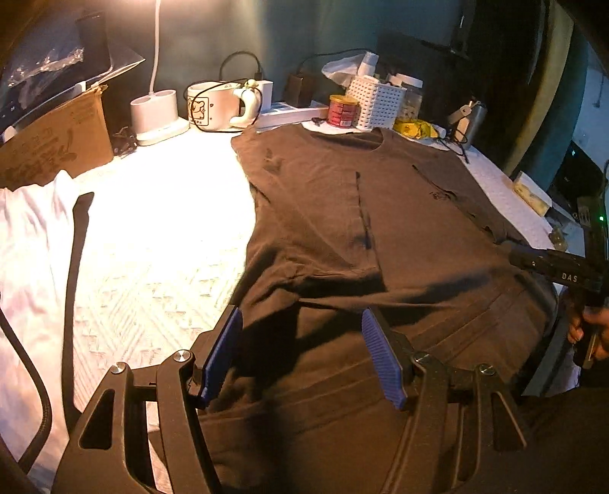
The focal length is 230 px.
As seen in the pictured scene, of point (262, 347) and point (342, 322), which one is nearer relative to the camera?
point (262, 347)

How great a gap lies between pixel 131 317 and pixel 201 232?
10.2 cm

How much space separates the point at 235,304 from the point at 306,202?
0.140m

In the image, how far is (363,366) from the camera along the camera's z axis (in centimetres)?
14.4

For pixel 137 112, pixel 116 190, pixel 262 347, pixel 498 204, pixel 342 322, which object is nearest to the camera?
pixel 262 347

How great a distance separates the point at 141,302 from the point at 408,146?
48.4 centimetres

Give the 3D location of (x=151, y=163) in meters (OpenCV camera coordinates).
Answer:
(-0.216, -0.127, 0.269)

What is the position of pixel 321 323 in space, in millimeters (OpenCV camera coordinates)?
(13, 50, 159)

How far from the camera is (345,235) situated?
222mm

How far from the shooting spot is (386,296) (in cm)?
17.9

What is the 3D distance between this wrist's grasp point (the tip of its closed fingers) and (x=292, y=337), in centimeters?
3.0

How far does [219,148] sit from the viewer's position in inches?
12.36

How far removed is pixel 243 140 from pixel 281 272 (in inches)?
7.93

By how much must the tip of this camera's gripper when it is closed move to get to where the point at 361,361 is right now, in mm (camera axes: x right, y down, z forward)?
(42, 42, 17)

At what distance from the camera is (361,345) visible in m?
0.156

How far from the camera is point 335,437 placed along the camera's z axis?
111 millimetres

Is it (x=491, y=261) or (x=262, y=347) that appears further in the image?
(x=491, y=261)

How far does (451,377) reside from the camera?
0.060 m

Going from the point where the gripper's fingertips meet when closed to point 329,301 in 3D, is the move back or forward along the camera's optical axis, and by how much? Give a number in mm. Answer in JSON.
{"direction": "forward", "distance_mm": 37}

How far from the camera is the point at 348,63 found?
0.358 metres

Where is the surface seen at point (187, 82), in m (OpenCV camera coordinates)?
(-0.219, -0.324, 0.319)

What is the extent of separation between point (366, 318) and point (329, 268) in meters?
0.085

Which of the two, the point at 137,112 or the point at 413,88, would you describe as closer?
the point at 137,112

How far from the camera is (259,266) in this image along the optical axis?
0.170m

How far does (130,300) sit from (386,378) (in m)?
0.193

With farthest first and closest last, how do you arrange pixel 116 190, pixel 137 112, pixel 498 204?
pixel 498 204 → pixel 137 112 → pixel 116 190

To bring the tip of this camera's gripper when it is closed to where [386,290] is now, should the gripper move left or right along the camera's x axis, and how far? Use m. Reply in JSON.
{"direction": "right", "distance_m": 0.072}
